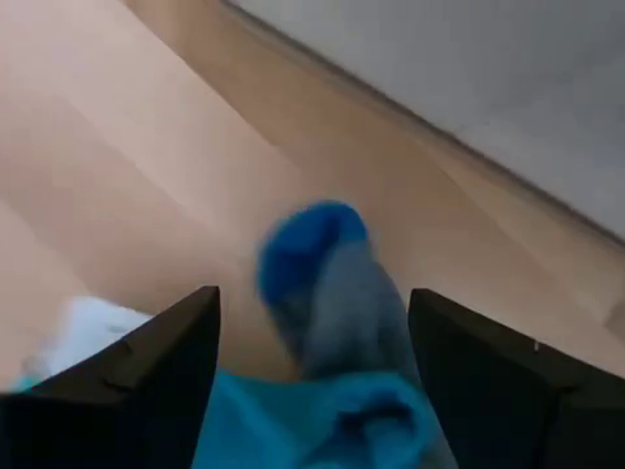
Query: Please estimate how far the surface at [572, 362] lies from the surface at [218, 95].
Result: About 0.165 m.
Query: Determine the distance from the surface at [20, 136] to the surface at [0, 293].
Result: About 0.065 m.
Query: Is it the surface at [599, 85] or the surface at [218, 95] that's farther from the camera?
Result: The surface at [599, 85].
